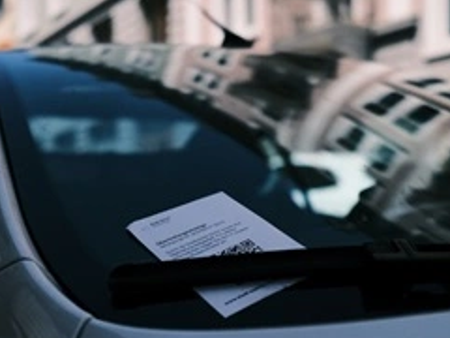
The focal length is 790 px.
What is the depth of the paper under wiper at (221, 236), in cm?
112.8
